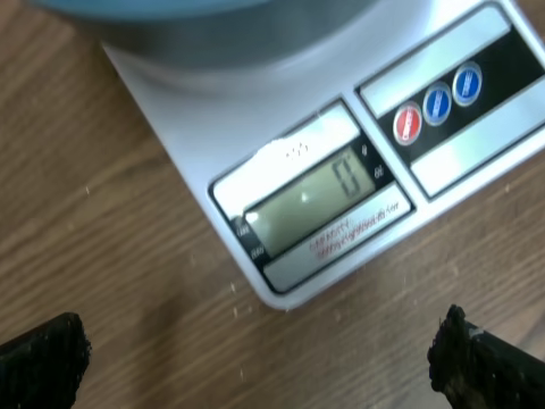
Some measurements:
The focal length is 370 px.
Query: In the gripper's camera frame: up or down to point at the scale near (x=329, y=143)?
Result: Should be up.
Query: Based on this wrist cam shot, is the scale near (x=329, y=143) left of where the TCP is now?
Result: no
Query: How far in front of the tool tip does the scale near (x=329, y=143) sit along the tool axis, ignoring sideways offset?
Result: It's 7.6 cm.
